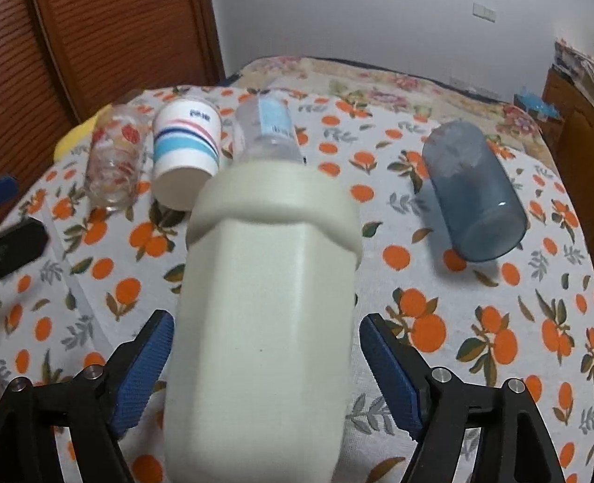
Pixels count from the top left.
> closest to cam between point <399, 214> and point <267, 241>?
Point <267, 241>.
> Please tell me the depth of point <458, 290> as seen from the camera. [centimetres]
17.8 centimetres.
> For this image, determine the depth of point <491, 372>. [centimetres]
14.0 centimetres.
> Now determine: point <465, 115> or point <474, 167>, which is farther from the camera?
Point <465, 115>.
